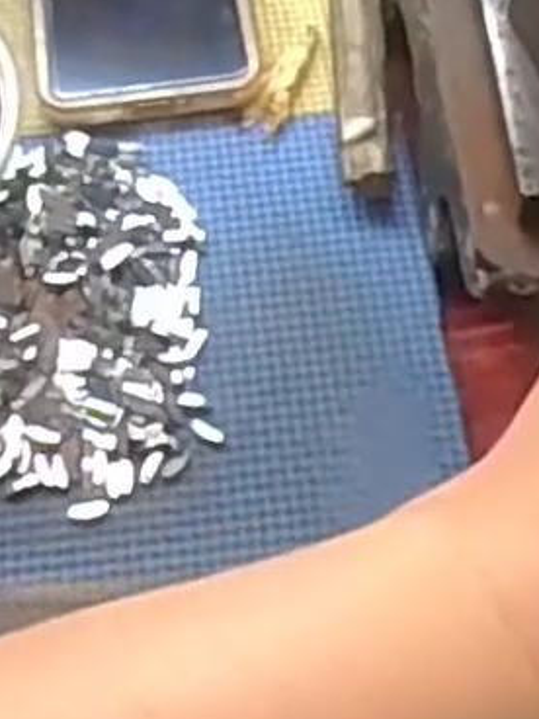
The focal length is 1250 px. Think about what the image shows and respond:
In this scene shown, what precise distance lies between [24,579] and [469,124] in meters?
0.178

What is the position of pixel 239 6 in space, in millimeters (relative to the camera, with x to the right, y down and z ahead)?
(-11, -124, 430)

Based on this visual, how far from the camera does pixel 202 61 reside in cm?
42.5

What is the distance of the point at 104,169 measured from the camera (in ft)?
1.341

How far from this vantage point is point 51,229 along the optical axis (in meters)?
0.387

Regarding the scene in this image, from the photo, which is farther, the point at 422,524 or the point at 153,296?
the point at 153,296

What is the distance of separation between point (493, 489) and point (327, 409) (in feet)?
0.391

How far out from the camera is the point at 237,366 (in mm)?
388

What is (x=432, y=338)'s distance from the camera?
1.290 ft

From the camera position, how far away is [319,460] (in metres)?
0.378

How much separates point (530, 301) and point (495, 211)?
0.026m

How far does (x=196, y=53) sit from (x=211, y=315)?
0.098 m

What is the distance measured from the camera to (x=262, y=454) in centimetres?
37.8

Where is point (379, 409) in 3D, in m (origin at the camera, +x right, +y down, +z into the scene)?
(0.033, 0.014, 0.384)

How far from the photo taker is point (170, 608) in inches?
10.68

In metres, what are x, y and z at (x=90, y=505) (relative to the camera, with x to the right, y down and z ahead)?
(-0.051, 0.041, 0.367)

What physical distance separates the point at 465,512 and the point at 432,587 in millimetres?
18

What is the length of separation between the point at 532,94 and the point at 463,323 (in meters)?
0.085

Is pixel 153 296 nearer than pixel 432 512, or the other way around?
pixel 432 512

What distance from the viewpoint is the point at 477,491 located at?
27.2 centimetres
